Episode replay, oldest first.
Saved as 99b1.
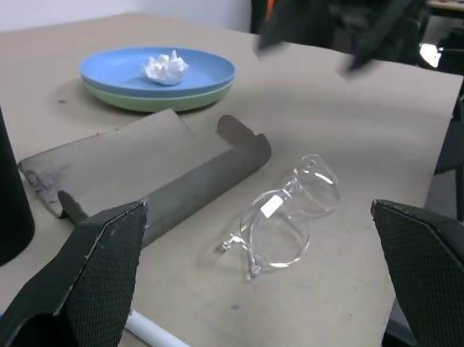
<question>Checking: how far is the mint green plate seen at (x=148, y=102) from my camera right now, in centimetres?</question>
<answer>37.3</answer>
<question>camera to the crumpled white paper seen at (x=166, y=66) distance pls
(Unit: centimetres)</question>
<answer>43.8</answer>
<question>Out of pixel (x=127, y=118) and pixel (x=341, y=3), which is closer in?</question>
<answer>pixel (x=341, y=3)</answer>
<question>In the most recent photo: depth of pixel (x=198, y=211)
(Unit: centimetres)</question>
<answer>25.1</answer>
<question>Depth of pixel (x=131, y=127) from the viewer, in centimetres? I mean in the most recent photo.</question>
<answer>33.3</answer>
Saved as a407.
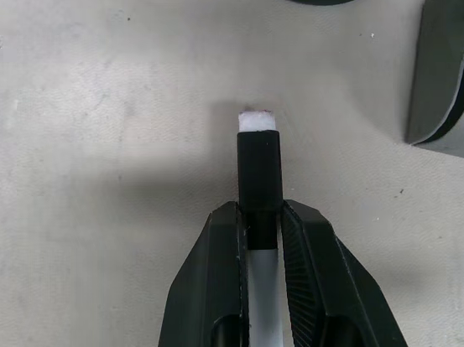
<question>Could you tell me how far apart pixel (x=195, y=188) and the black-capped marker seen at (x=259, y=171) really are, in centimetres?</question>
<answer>2.2</answer>
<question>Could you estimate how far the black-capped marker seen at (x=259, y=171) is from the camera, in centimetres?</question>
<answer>9.5</answer>
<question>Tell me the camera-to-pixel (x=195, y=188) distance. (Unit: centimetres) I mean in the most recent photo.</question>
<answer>10.5</answer>
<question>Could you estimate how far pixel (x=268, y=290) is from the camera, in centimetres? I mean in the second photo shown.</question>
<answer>9.4</answer>
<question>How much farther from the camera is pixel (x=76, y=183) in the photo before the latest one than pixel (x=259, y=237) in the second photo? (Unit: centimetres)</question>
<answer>16.4</answer>
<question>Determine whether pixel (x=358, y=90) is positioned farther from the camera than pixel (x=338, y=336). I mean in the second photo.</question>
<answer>yep</answer>
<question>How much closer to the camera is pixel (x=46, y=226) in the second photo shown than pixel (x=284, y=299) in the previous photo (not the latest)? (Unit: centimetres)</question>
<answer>9.0</answer>
